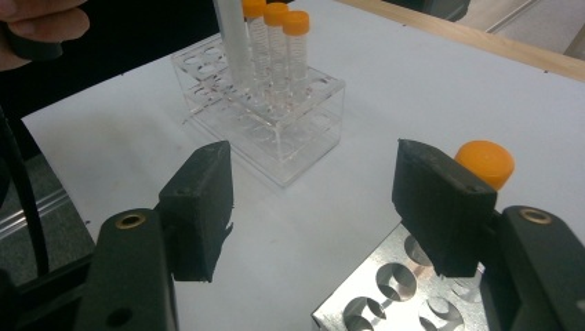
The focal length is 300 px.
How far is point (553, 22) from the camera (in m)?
1.916
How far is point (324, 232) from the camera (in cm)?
24.1
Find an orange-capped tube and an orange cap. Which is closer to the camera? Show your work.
Orange-capped tube: pixel (486, 159), depth ≈ 11.8 cm
Orange cap: pixel (295, 24), depth ≈ 22.2 cm
Compare the depths: 11.8 < 22.2
Closer: orange-capped tube
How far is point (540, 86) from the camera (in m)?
0.351
